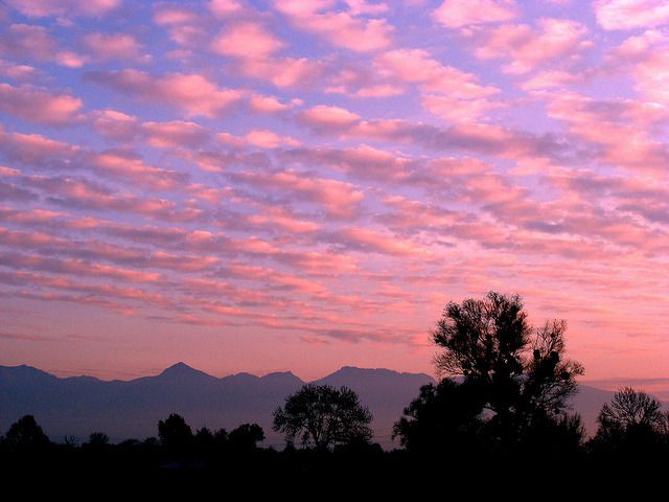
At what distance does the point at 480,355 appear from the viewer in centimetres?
5691

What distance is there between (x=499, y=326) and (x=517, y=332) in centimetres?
128

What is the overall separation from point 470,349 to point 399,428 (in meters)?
13.5

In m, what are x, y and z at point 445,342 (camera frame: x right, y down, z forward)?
(7.65, 6.29, 58.12)

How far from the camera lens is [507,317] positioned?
5694 cm

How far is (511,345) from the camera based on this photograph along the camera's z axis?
5616 centimetres

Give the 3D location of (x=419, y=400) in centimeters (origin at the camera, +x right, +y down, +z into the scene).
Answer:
(692, 1210, 6869)

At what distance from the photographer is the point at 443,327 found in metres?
58.4

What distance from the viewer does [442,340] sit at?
58.2 meters

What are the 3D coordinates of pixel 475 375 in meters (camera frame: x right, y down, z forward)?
(9.38, 8.34, 56.44)

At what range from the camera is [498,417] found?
183 feet

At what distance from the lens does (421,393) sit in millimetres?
68375

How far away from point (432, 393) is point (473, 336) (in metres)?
11.2

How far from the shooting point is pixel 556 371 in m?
56.4

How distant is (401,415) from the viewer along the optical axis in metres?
69.8
